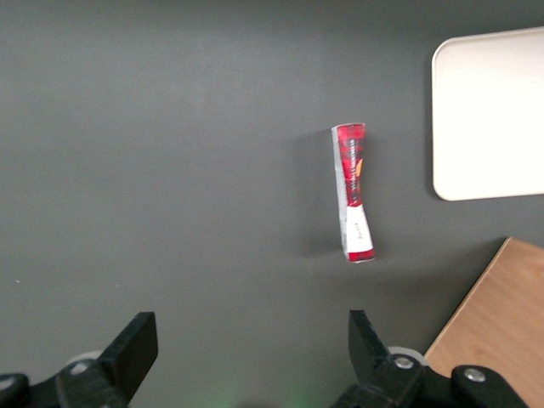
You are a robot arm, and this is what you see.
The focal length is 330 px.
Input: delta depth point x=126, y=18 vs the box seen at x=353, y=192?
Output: 3.1in.
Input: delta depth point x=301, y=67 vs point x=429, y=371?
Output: 18.0in.
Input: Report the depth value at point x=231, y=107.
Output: 22.9in.
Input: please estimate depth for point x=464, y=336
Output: 22.3in.
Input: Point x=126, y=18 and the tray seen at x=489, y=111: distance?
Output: 25.2in.
